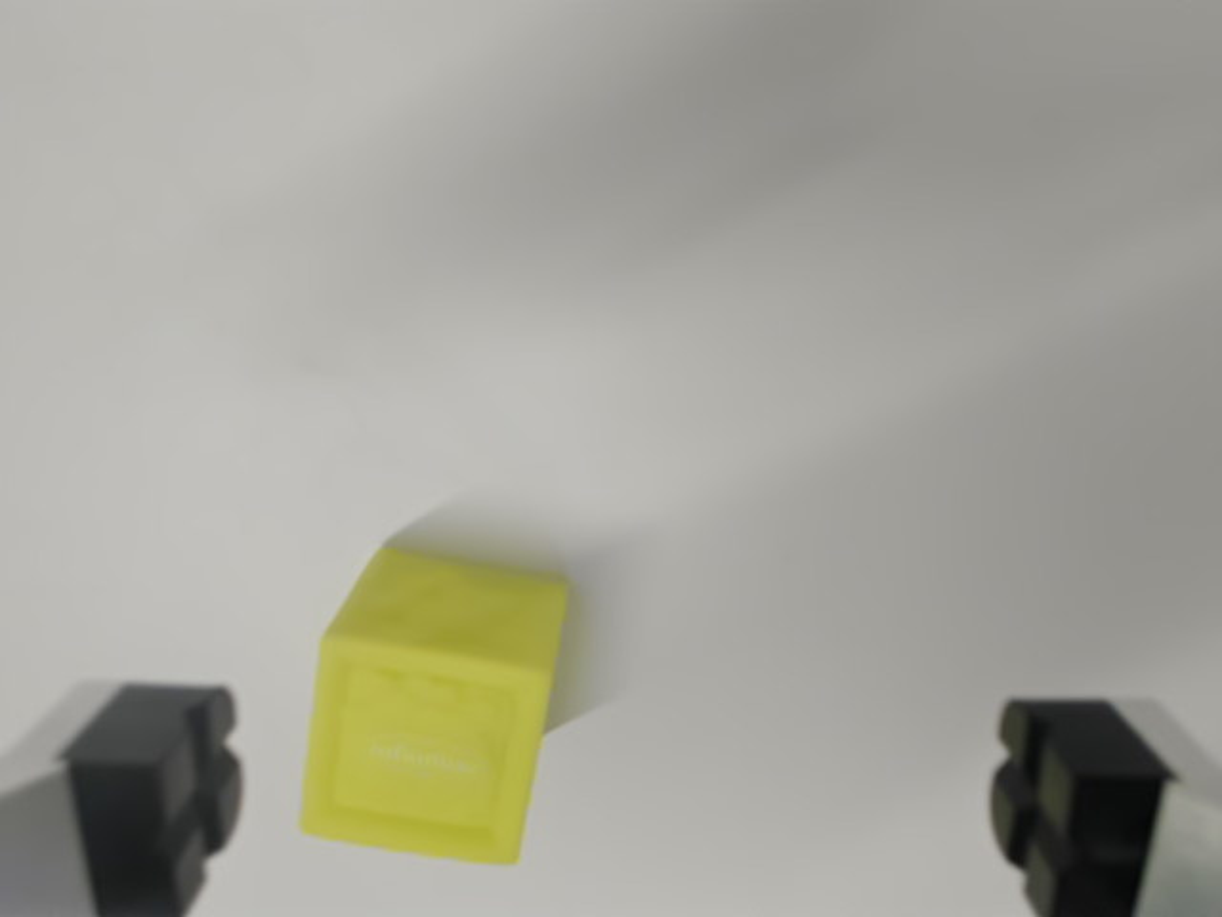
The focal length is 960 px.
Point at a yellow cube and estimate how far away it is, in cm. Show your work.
Pixel: (440, 648)
Edge pixels: (404, 849), (455, 561)
Size in the image = sqrt((455 - 404)**2 + (849 - 561)**2) = 292 px
Real size ~ 7.5 cm
Depth = focal length * real size / size in the image = 960 * 7.5 / 292 = 24.7 cm
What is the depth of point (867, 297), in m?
0.25
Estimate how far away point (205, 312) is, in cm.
25.7
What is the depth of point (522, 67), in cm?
23.8
